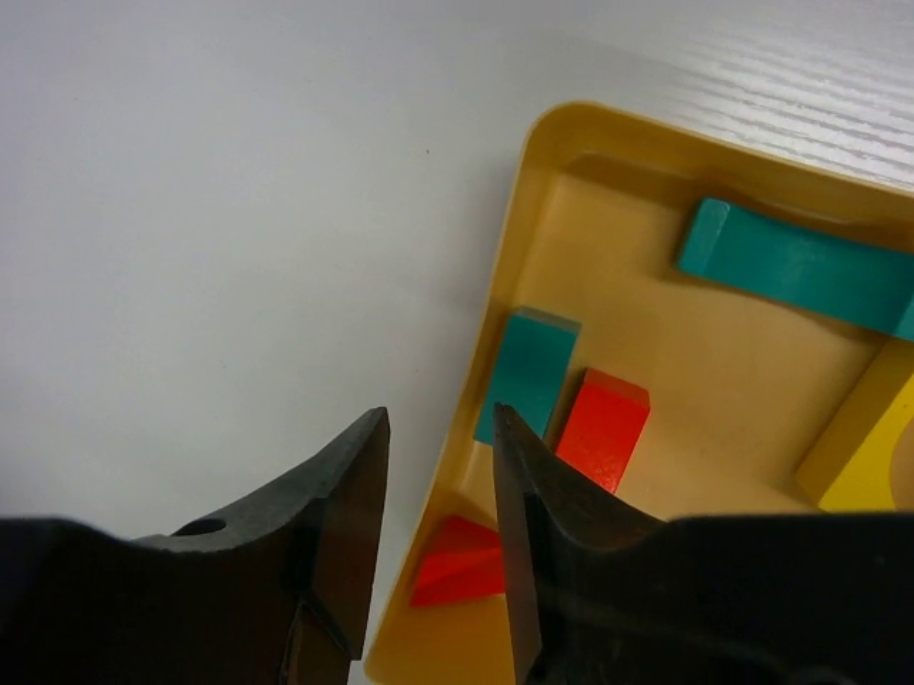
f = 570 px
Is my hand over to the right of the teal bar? no
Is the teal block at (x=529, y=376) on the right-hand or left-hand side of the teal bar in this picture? left
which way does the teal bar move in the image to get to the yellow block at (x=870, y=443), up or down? down
